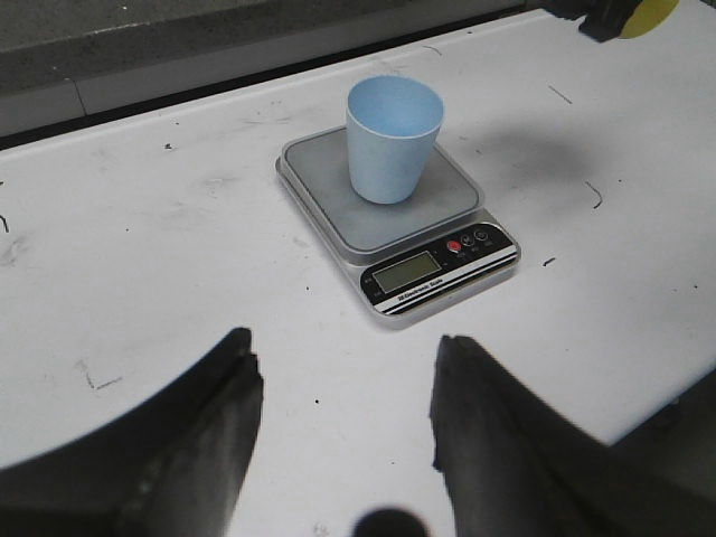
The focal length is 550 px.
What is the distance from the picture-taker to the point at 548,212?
1.719 feet

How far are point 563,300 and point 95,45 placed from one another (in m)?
0.464

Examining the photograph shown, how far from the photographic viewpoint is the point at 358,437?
370mm

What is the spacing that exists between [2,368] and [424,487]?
0.978 ft

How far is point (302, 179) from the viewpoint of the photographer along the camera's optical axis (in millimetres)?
472

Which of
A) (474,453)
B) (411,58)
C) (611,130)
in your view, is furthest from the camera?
(411,58)

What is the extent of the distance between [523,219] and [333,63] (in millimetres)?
314

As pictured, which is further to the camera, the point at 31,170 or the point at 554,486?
the point at 31,170

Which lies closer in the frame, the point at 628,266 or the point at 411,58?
the point at 628,266

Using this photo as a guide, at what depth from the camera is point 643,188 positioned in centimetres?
55.7

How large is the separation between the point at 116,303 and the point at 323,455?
0.197 metres

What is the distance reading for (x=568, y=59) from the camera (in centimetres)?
70.3

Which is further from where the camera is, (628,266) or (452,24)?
(452,24)

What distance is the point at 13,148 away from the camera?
0.522 m

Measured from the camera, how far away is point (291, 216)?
49.5cm

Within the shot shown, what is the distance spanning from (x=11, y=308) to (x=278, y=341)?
7.89 inches

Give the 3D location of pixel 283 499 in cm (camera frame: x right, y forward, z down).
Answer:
(-4.7, 34.2, 15.8)

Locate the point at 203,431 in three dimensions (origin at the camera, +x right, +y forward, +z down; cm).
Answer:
(-2.3, 8.1, 2.8)

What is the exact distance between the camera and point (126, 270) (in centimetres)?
44.4

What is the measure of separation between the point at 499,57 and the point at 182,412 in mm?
697

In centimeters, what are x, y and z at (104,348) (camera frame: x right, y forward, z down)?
(-18.3, 39.8, 7.6)

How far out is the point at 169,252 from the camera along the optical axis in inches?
18.07

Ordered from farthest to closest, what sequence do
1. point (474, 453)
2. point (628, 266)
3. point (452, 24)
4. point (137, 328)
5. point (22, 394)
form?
point (452, 24), point (628, 266), point (137, 328), point (22, 394), point (474, 453)
